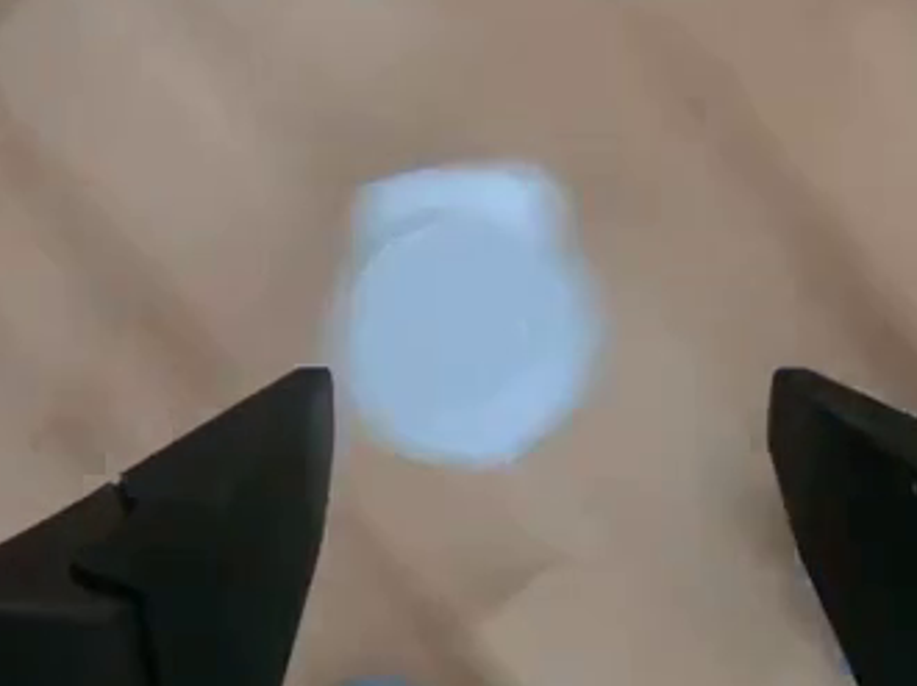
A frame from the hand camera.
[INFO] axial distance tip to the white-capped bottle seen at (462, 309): 0.031m
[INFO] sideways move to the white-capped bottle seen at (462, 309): 0.013m left
